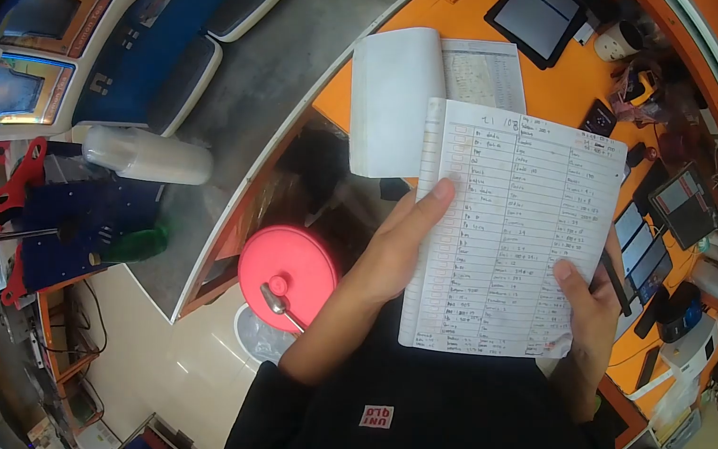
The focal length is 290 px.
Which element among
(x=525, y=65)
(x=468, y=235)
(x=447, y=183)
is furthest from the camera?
(x=525, y=65)

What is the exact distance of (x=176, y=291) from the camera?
695 millimetres

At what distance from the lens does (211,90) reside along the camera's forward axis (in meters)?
0.62

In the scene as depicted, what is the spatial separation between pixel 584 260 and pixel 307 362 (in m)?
0.31

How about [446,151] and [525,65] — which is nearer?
[446,151]

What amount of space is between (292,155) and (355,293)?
825 millimetres

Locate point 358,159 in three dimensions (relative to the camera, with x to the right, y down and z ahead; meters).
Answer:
(-0.003, -0.127, 0.566)

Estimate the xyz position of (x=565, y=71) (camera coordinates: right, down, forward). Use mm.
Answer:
(458, -359, 472)

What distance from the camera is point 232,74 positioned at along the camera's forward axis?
60.2 centimetres

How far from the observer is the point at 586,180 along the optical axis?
7.06 inches

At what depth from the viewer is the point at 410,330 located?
23.9 centimetres

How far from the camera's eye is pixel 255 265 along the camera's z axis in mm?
858

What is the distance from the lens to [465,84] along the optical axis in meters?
0.51

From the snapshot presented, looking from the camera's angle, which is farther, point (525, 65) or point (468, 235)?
point (525, 65)

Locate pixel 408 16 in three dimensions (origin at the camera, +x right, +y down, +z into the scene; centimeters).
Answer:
(9.5, -45.1, 50.6)

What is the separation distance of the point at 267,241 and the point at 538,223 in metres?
0.77

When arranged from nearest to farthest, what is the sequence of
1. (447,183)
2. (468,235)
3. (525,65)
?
(447,183)
(468,235)
(525,65)

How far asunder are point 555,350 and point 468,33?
60.5cm

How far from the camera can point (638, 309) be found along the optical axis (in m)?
0.50

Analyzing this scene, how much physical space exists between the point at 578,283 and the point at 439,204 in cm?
13.8

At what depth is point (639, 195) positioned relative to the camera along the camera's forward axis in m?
0.48

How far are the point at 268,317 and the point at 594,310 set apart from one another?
87.7 centimetres

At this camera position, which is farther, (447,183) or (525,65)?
(525,65)
